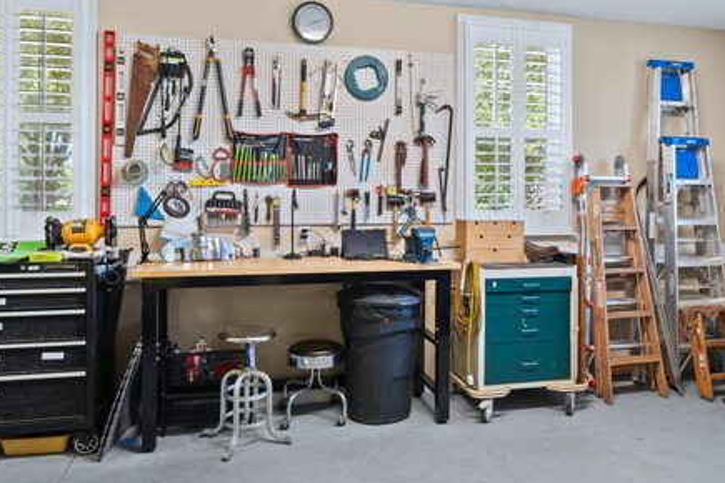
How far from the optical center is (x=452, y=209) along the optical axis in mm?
4131

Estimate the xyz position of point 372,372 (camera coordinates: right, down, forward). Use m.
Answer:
(0.07, 0.78, 3.44)

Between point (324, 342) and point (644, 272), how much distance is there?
2409 millimetres

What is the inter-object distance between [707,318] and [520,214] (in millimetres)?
1645

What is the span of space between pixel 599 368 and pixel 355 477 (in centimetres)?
201

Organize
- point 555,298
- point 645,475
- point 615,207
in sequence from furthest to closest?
point 615,207, point 555,298, point 645,475

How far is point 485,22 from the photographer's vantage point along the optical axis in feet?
13.5

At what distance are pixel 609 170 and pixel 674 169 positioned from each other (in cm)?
47

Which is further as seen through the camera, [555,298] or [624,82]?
[624,82]

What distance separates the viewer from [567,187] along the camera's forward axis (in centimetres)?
431

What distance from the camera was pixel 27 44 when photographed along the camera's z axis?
3.58 meters

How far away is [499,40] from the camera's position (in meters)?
4.16

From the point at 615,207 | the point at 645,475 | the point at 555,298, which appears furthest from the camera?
the point at 615,207

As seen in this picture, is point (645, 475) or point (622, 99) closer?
point (645, 475)

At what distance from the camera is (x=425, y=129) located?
4.06 metres

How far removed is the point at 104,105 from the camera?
367 centimetres

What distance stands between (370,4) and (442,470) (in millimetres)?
3076

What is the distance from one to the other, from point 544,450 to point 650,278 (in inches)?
73.6

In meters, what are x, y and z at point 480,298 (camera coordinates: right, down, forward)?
(0.74, 0.36, 3.51)

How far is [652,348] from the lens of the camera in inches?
159

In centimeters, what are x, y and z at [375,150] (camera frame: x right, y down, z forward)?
(10, -65, 401)

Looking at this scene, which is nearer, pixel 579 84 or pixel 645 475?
pixel 645 475

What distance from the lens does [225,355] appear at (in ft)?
11.4
